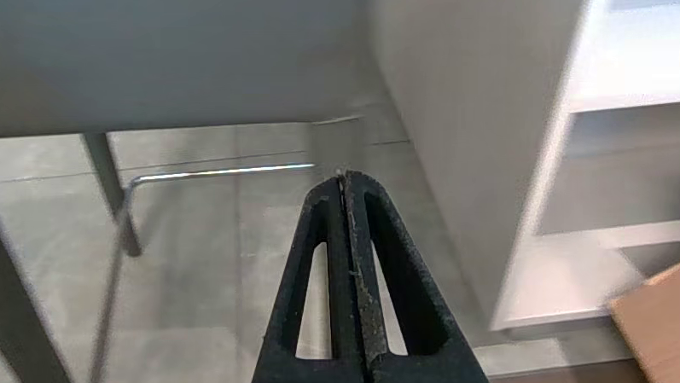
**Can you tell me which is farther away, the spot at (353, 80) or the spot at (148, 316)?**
spot at (148, 316)

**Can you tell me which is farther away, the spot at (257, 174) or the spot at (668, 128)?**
spot at (257, 174)

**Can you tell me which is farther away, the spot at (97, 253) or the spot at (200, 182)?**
spot at (200, 182)

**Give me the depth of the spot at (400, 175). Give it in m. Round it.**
1.14

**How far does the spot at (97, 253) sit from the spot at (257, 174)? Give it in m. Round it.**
0.35

